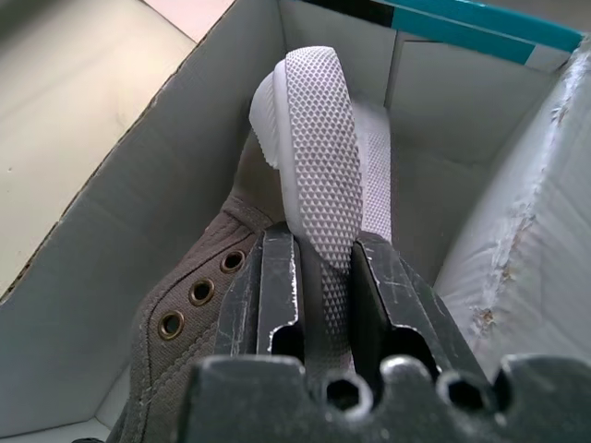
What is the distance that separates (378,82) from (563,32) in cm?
7.7

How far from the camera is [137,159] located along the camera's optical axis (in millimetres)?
144

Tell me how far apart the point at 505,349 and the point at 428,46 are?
0.124 m

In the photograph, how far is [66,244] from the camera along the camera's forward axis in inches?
5.04

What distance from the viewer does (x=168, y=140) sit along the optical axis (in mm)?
154

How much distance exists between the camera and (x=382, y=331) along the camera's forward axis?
2.43 inches

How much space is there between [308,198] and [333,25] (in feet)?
0.400

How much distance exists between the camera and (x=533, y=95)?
14.8 cm

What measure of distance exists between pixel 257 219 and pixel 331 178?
1.51 inches

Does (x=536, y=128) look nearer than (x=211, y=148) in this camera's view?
Yes

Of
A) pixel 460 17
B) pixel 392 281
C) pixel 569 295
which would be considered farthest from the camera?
pixel 460 17

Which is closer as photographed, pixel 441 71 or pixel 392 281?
pixel 392 281

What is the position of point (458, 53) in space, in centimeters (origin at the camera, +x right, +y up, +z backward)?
(6.9, 6.9, -14.9)

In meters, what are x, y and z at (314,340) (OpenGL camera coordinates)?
(0.005, -0.026, -0.079)

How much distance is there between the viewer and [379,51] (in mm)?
167

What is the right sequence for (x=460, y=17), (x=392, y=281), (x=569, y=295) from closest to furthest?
(x=392, y=281), (x=569, y=295), (x=460, y=17)

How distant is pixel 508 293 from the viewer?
0.090 meters

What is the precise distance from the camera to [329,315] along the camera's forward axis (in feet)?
0.263

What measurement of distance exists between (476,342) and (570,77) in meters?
0.097

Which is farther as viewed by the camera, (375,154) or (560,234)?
(375,154)

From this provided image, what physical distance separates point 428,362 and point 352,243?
0.103ft

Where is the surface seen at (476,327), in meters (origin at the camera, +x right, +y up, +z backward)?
(0.045, -0.026, -0.088)

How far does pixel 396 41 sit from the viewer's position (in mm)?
158
